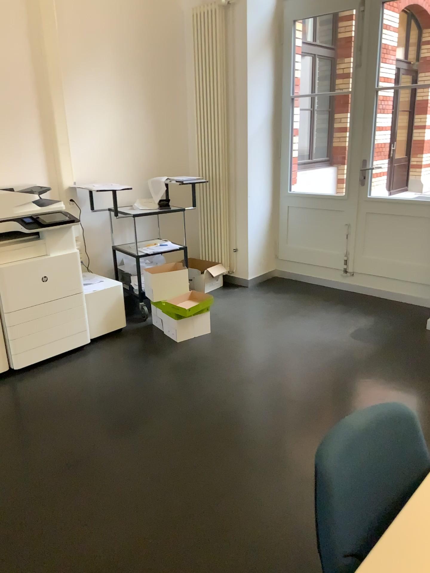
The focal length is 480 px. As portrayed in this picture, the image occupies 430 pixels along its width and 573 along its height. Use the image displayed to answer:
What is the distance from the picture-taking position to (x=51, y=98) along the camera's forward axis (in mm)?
3783

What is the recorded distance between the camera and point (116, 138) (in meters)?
4.32

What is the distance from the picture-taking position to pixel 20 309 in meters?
3.10

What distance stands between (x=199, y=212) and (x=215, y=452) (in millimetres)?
2889

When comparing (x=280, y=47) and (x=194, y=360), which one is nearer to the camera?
(x=194, y=360)

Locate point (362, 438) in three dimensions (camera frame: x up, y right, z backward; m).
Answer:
(-0.36, 0.34, -1.08)

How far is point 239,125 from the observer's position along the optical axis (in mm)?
4469

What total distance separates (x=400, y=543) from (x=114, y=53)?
13.9 ft

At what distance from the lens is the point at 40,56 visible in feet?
12.0

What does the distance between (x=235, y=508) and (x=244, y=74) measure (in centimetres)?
371

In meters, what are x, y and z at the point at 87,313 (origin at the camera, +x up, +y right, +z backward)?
(-0.25, -0.94, -3.55)

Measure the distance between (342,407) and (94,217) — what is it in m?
2.74

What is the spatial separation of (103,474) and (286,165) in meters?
3.56

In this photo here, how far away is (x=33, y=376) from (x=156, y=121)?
2.70 meters

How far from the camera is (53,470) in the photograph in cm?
224

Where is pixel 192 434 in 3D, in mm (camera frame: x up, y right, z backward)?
(-805, -112, -2486)

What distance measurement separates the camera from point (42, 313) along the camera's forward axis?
3229 mm

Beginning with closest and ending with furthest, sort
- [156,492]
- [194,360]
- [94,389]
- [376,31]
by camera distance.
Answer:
[156,492] → [94,389] → [194,360] → [376,31]

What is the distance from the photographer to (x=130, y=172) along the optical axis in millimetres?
4484

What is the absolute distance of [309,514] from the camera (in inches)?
76.7

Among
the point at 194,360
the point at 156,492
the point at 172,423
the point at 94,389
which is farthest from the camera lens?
the point at 194,360

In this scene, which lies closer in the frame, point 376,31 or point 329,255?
point 376,31

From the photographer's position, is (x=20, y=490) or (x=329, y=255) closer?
(x=20, y=490)
